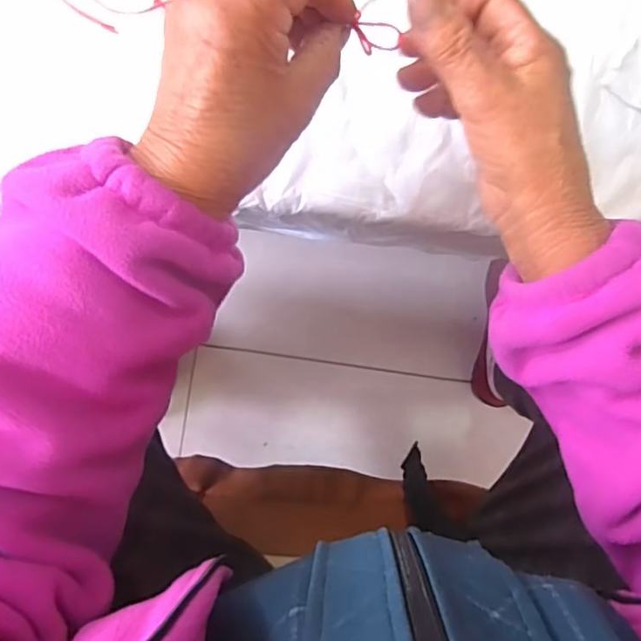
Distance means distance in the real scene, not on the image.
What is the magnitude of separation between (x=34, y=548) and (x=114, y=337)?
3.84 inches

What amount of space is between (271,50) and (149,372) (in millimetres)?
150

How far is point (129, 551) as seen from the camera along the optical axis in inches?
14.38

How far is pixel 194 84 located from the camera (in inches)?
8.86

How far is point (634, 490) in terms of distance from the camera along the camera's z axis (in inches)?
10.00

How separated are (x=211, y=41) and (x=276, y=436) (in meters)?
0.64

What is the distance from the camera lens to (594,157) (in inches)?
14.35

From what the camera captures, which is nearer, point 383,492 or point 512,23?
point 512,23

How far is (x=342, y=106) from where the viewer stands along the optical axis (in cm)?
36.7

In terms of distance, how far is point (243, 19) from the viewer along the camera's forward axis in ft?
0.69

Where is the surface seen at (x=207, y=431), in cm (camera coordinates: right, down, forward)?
(-14.6, 14.7, 80.3)

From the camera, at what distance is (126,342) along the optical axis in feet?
0.81

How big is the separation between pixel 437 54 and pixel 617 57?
0.675 ft

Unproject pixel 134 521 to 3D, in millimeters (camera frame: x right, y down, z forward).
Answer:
(-110, 120, 367)

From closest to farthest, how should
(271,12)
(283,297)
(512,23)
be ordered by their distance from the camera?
(271,12), (512,23), (283,297)

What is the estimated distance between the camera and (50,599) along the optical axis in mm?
253

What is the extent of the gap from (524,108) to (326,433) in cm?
62.3

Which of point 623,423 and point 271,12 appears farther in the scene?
point 623,423

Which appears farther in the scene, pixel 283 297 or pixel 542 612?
pixel 283 297

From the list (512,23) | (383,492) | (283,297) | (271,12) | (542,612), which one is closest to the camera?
(542,612)

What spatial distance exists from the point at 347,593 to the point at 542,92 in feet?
0.70

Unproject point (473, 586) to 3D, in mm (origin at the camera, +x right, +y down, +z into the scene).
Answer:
(54, 91, 195)

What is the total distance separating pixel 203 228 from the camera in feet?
0.81
